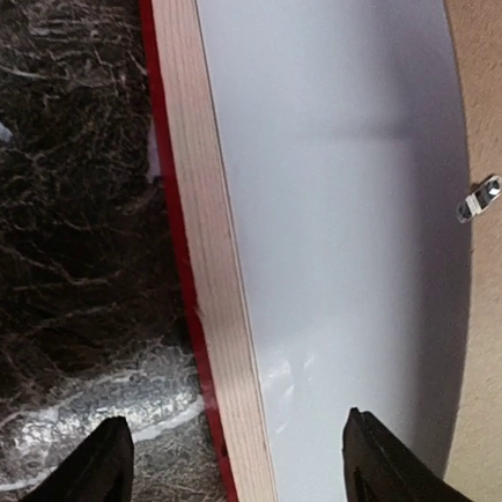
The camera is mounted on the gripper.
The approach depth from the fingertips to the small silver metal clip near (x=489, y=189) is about 5.7 centimeters.
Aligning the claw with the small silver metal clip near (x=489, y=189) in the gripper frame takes 9.3 centimeters right and 4.9 centimeters up.
